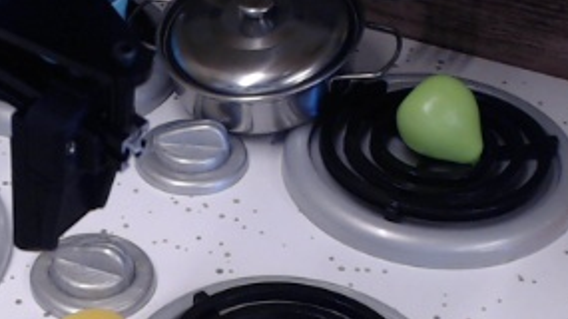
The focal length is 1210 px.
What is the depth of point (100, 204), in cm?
31.5
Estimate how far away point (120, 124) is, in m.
0.27
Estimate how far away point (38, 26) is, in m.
0.27
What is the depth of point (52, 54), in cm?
26.2
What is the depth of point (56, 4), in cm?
27.1
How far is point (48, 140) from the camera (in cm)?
27.1
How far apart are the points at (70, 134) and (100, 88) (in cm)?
1.2
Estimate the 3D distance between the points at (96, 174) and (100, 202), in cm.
0.9
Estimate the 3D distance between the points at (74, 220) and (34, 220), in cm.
2.1
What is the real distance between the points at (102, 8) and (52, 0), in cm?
1.1
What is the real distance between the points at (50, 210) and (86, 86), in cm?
3.4
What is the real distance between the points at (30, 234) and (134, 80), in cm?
5.9
